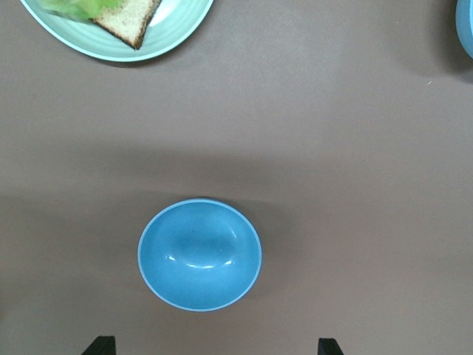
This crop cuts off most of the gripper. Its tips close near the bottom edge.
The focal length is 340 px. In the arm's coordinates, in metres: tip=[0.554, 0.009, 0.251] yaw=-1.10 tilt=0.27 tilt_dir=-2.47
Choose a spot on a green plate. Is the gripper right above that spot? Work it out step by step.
Green plate: pixel (177, 18)
Going straight down, the gripper lands at: (218, 206)
Offset right in the image ≈ -0.033 m
Offset up in the image ≈ 0.182 m
Image right, in the arm's axes = (cos(yaw), sin(yaw)) = (cos(-1.10), sin(-1.10)) = (0.454, -0.891)
Image up, in the arm's axes = (-sin(yaw), cos(yaw)) = (0.891, 0.454)
Move = offset right * image right + offset up * image up = -0.033 * (0.454, -0.891) + 0.182 * (0.891, 0.454) = (0.147, 0.112) m
Target = tip + move = (0.554, 0.009) + (0.147, 0.112) = (0.701, 0.121) m
Distance to move = sqrt(0.147^2 + 0.112^2) = 0.185 m
Lined up (within 0.02 m)? 0.185 >= 0.02, so no
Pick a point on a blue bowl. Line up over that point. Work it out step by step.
Blue bowl: pixel (198, 252)
Going straight down, the gripper lands at: (218, 206)
Offset right in the image ≈ -0.027 m
Offset up in the image ≈ -0.071 m
Image right, in the arm's axes = (cos(yaw), sin(yaw)) = (cos(-1.10), sin(-1.10)) = (0.454, -0.891)
Image up, in the arm's axes = (-sin(yaw), cos(yaw)) = (0.891, 0.454)
Move = offset right * image right + offset up * image up = -0.027 * (0.454, -0.891) + (-0.071) * (0.891, 0.454) = (-0.076, -0.008) m
Target = tip + move = (0.554, 0.009) + (-0.076, -0.008) = (0.478, 0.001) m
Distance to move = sqrt((-0.076)^2 + (-0.008)^2) = 0.076 m
Already lined up (within 0.02 m)? 0.076 >= 0.02, so no
